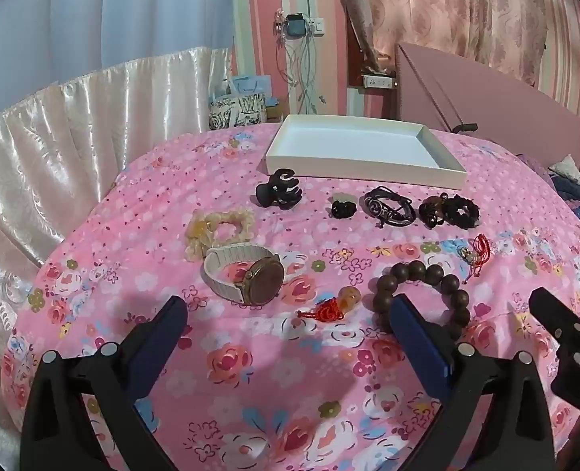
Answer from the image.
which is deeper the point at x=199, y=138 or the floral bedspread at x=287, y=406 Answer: point at x=199, y=138
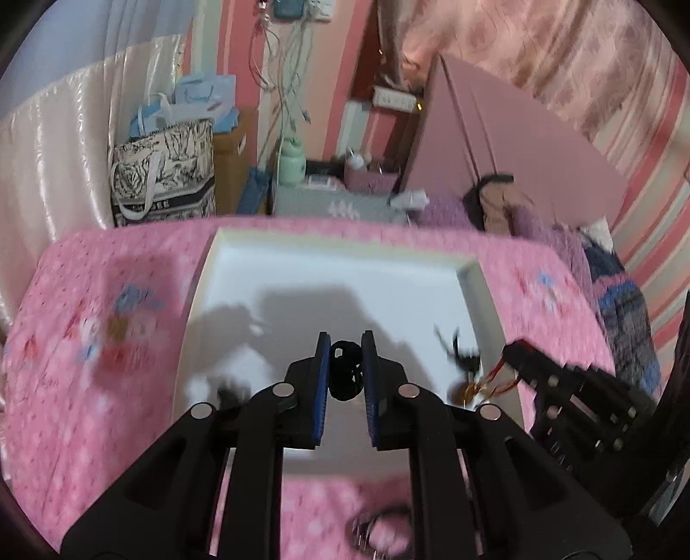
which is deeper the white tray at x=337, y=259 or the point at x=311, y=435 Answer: white tray at x=337, y=259
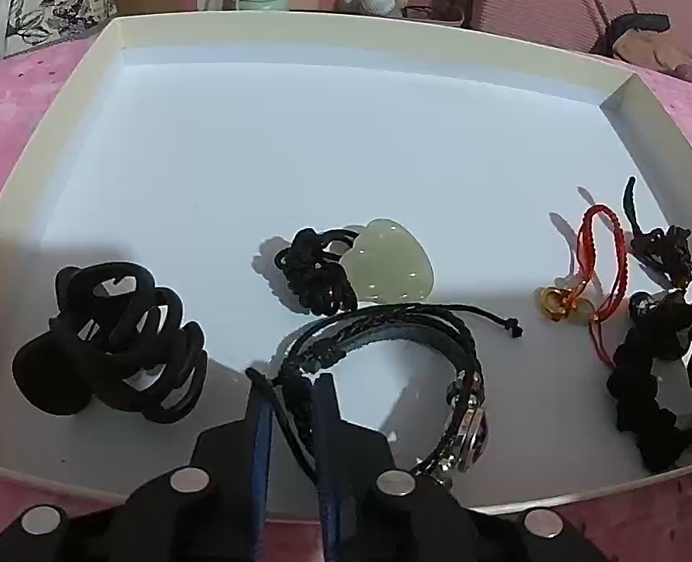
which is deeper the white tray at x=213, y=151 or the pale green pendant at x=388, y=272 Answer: white tray
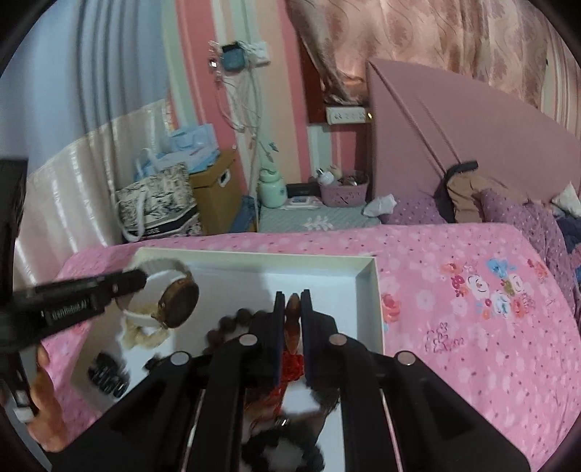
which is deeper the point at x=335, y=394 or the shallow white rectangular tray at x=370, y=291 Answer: shallow white rectangular tray at x=370, y=291
